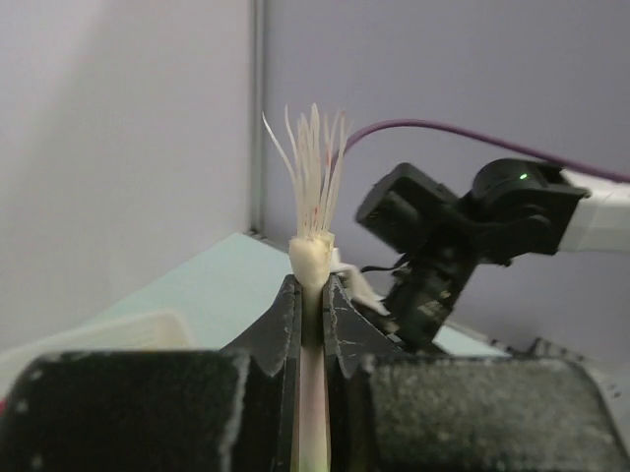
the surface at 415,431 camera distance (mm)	30
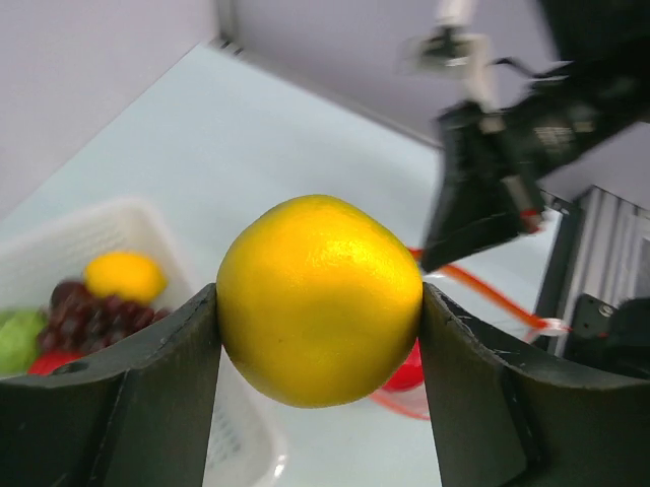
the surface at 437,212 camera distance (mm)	299
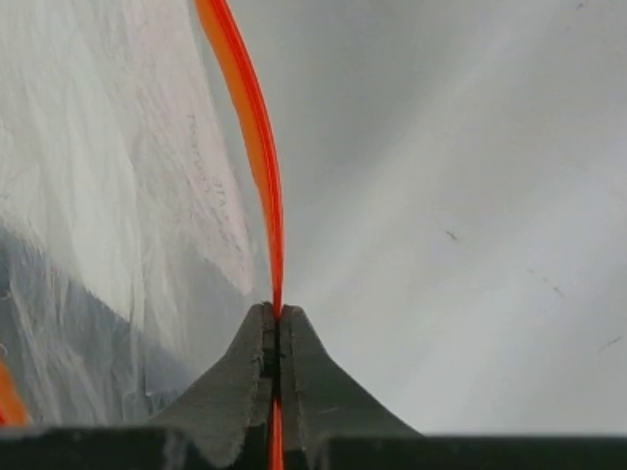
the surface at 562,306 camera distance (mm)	349
